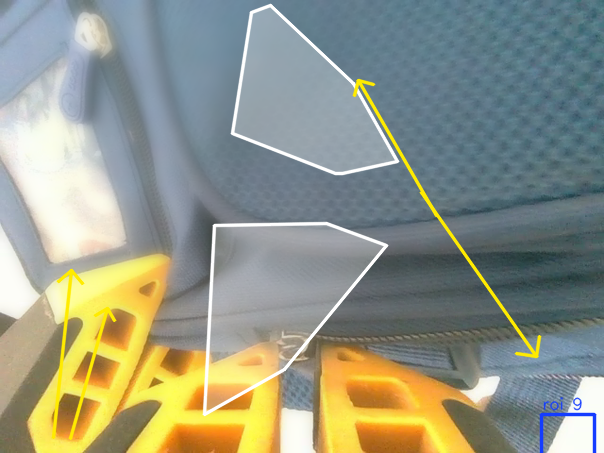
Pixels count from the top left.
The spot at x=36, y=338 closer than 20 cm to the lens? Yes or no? yes
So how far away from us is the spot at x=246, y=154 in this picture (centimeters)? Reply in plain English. Roughly 8.2 cm from the viewpoint.
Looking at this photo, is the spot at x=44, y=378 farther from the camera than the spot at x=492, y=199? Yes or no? yes
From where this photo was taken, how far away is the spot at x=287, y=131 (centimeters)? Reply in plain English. Approximately 7.6 cm.
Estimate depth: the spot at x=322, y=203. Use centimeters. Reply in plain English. It's roughly 7.5 cm from the lens.
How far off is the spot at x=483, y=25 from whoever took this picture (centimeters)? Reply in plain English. Somewhere near 6.0 cm.
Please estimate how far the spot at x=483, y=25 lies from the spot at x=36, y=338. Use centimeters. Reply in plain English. It comes to 11.9 cm.
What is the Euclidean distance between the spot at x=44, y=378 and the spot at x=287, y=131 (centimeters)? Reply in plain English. Just about 8.2 cm.
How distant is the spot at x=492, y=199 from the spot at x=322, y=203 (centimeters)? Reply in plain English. 3.1 cm
